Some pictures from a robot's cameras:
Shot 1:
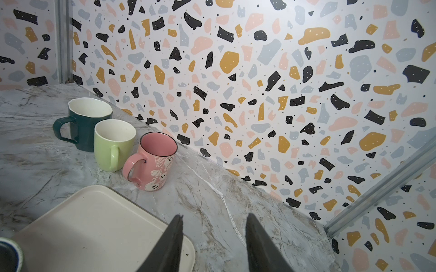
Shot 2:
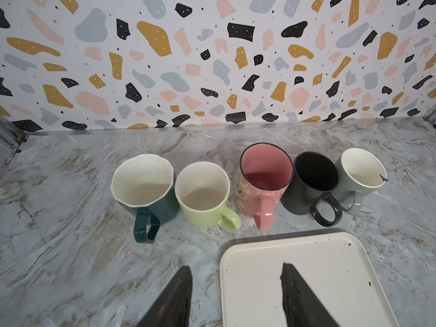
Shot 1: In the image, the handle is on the left.
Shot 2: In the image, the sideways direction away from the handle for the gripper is left.
